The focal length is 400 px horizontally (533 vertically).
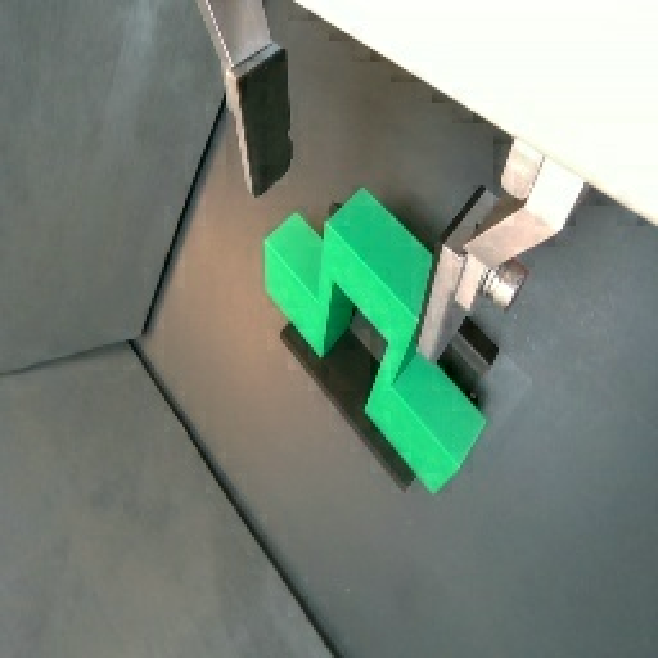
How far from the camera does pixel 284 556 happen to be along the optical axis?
0.36 metres

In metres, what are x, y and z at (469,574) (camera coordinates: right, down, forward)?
(0.104, 0.131, 0.282)

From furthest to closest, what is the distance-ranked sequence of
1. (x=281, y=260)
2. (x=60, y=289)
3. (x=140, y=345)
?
(x=140, y=345)
(x=60, y=289)
(x=281, y=260)

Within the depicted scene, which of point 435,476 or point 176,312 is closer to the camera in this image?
point 435,476

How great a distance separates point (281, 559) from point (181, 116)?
30.4 cm

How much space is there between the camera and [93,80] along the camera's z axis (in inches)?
12.58

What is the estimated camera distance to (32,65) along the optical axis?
1.016 feet

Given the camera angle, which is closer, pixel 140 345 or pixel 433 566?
pixel 433 566

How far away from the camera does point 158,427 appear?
397 millimetres

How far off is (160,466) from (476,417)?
294 mm

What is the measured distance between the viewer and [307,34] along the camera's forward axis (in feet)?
1.00

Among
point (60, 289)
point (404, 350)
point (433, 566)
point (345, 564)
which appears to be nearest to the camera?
point (404, 350)

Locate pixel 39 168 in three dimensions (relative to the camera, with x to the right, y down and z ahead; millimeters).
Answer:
(-241, -103, 339)

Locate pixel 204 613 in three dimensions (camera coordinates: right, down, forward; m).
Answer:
(-0.101, 0.183, 0.341)

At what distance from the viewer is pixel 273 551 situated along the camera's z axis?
365mm

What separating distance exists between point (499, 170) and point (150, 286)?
12.62 inches

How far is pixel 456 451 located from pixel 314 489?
149mm

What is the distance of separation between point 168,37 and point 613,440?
377 mm

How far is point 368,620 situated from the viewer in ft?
1.06

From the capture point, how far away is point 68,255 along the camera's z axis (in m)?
0.37

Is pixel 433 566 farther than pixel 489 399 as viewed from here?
Yes

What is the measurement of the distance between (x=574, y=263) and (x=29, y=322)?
468 millimetres

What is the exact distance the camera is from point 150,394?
0.41 metres
